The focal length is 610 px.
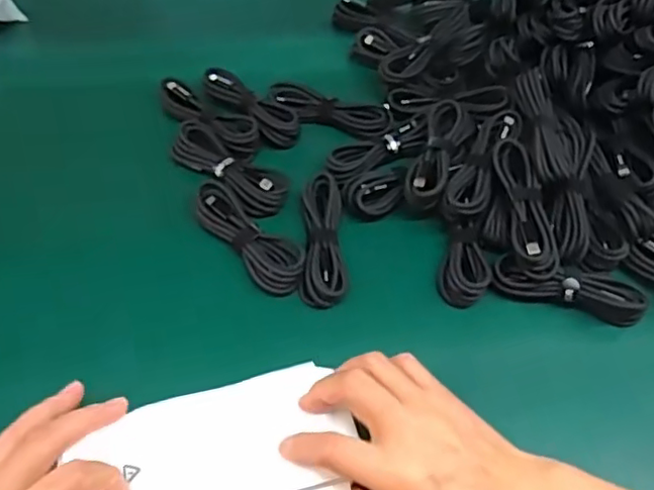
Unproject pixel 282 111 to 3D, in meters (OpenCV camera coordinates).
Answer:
(-0.039, -0.116, 0.529)

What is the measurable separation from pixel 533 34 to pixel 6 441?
51.2 cm

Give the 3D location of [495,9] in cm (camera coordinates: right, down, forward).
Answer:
(15.4, -21.6, 55.6)

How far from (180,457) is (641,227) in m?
0.354

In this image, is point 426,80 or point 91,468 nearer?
point 91,468

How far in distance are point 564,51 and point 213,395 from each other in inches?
16.43

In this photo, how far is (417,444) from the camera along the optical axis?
32.1 centimetres

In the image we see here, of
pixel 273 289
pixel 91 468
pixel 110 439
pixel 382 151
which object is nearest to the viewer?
pixel 91 468

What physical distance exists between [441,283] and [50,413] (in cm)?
27.4

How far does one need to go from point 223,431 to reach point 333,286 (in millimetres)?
126

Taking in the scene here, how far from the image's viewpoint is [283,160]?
51.9cm

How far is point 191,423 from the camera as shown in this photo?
0.379 m

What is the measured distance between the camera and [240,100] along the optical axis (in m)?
0.537

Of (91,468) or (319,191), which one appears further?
(319,191)

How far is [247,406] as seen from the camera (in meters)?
0.386

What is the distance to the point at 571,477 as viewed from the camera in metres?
0.334

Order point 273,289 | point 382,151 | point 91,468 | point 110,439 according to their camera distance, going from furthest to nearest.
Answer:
point 382,151 > point 273,289 > point 110,439 > point 91,468

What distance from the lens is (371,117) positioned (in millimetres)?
536

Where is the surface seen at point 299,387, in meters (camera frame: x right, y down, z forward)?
(-0.017, 0.091, 0.391)

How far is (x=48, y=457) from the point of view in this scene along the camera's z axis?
0.334 m

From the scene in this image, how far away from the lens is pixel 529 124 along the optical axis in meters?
0.486

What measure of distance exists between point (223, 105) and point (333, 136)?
3.92 inches

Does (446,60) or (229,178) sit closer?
(229,178)
